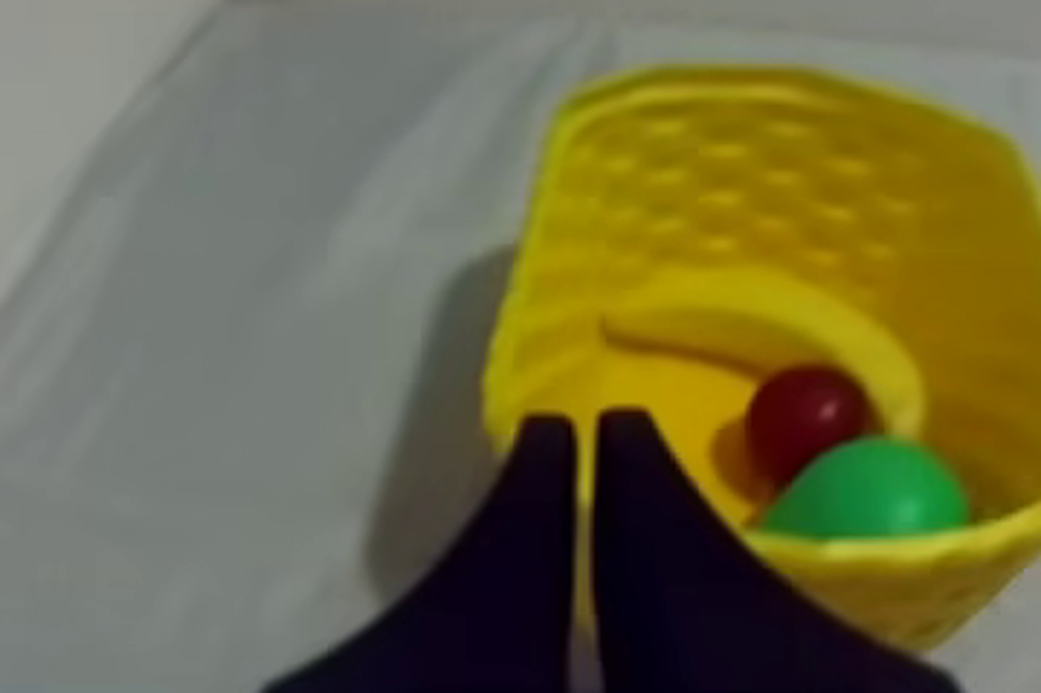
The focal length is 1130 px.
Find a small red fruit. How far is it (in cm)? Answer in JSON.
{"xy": [804, 413], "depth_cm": 38.4}
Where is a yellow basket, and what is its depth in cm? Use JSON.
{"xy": [1019, 265], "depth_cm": 38.0}
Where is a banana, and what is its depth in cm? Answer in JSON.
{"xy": [746, 320], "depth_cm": 45.6}
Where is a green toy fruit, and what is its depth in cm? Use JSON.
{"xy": [865, 494], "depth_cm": 32.8}
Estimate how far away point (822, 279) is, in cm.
47.5
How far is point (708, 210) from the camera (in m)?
0.477
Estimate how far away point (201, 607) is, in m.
0.380
